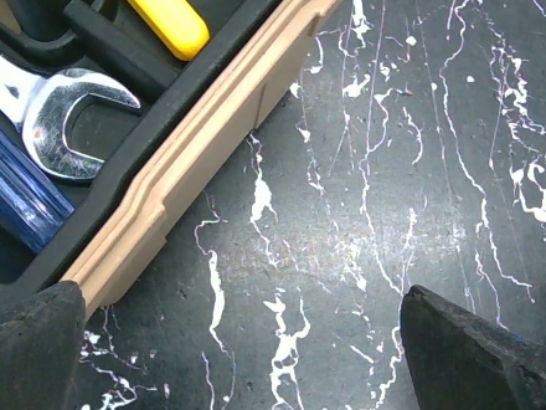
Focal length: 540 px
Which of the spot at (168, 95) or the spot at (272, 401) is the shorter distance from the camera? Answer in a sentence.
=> Of the spot at (168, 95) and the spot at (272, 401), nearest the camera position is the spot at (168, 95).
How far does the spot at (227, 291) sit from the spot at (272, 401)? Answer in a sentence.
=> The real-world distance between the spot at (272, 401) and the spot at (227, 291) is approximately 7.4 centimetres.
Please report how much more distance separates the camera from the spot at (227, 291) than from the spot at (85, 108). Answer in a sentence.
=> Depth-wise, the spot at (227, 291) exceeds the spot at (85, 108) by 11.8 centimetres.
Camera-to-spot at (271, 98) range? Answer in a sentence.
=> In this image, the depth of the spot at (271, 98) is roughly 31.5 centimetres.
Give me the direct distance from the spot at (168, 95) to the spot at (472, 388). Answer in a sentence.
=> Measured in 3D, the distance from the spot at (168, 95) to the spot at (472, 388) is 12.8 centimetres.
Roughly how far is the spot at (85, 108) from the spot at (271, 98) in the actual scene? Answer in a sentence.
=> A straight line from the spot at (85, 108) to the spot at (271, 98) would be 12.3 centimetres long.
